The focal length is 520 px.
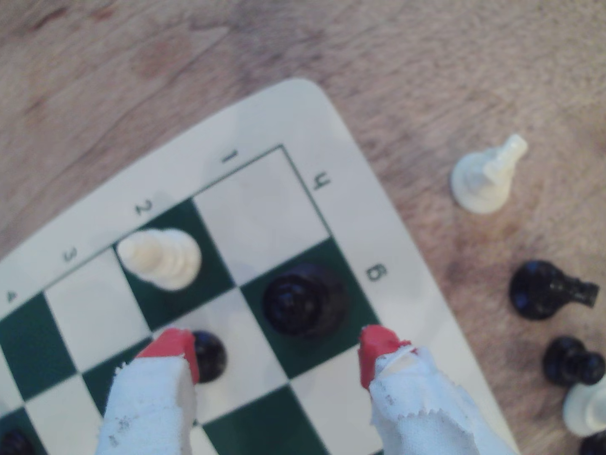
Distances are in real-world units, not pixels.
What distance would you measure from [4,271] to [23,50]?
4.40 inches

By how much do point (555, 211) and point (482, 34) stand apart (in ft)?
0.255

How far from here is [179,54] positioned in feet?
0.655

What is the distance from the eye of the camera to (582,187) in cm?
17.6

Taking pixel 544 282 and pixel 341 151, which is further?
pixel 341 151

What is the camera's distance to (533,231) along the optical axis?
17.5 centimetres

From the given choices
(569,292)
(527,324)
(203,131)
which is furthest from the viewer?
(203,131)

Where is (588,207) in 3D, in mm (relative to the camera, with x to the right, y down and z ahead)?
(110, -9, 174)

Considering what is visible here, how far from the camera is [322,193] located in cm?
18.4

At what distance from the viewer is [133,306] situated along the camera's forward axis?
18.4 cm

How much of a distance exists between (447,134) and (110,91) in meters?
0.138

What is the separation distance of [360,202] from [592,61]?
0.124 m

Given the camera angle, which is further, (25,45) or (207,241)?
(25,45)

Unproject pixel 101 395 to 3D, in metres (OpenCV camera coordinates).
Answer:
(-0.079, 0.065, 0.180)

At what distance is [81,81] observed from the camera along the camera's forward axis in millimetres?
203

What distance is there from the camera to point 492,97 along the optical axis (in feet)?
0.605

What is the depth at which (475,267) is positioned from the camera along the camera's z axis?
17.6 centimetres

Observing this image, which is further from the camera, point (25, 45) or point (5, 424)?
point (25, 45)

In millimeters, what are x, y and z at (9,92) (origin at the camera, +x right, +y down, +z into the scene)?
(-146, -67, 208)

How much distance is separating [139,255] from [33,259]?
7.9 centimetres

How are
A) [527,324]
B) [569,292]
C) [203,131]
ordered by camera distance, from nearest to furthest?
[569,292], [527,324], [203,131]

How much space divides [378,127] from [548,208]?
72 millimetres

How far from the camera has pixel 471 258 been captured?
176 mm
